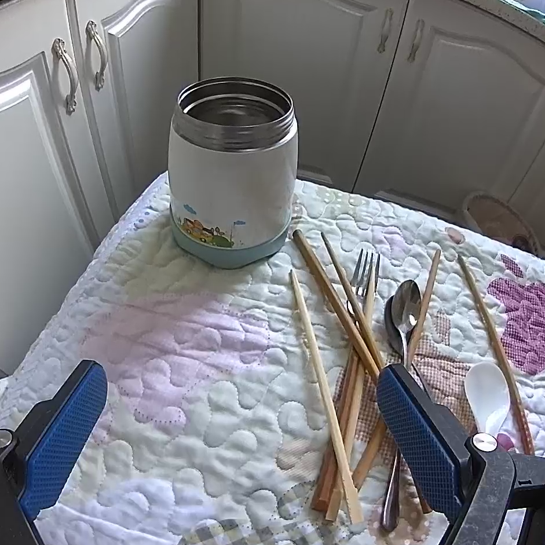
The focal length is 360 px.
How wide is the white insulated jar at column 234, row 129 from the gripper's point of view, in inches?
Approximately 3.6in.
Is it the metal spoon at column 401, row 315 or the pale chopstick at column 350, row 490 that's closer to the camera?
The pale chopstick.
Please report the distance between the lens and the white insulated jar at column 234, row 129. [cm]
Approximately 20.6cm.
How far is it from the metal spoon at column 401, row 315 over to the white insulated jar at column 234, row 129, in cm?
Approximately 18.7cm.
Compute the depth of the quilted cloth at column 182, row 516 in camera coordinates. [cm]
Approximately 18.2cm.
